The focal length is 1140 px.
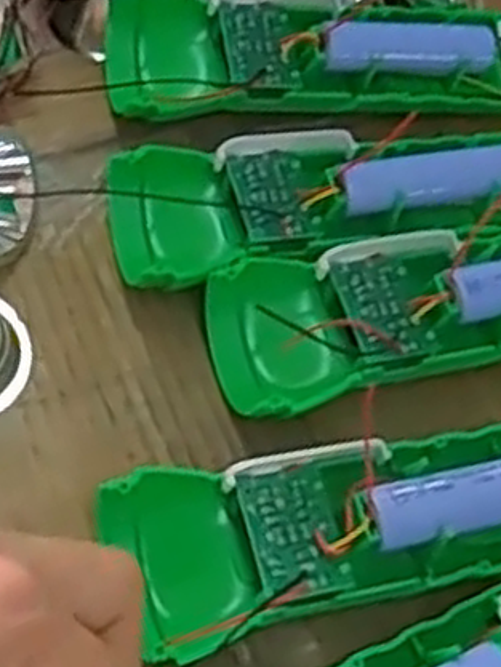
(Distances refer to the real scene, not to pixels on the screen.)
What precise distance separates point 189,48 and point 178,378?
0.12 m

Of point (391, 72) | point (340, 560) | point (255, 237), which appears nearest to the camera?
point (340, 560)

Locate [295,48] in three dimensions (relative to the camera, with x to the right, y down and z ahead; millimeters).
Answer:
(16, -98, 387)

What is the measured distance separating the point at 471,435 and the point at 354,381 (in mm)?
38

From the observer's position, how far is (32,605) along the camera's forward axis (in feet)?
0.82

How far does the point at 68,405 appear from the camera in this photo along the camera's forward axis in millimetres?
354

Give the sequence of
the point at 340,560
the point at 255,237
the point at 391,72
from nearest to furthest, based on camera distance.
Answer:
the point at 340,560 → the point at 255,237 → the point at 391,72

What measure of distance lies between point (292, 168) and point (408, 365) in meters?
0.07

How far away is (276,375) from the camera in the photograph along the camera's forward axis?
0.36 m

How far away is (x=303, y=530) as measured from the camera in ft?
1.06

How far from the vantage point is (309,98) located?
390 mm

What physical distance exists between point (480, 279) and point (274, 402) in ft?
0.25

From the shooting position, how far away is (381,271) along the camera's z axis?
0.36 m

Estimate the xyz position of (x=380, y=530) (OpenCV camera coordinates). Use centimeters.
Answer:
(3.5, 5.3, 32.2)

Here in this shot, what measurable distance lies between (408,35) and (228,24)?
2.49 inches

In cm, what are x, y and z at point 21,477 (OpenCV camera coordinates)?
(-6.8, 4.2, 33.9)

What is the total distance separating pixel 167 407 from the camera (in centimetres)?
36.0

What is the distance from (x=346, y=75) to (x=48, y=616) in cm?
22.1

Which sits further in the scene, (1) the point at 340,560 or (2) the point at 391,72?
(2) the point at 391,72

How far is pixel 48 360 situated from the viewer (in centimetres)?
35.8

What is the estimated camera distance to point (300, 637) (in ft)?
1.10

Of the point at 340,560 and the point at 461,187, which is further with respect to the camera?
the point at 461,187
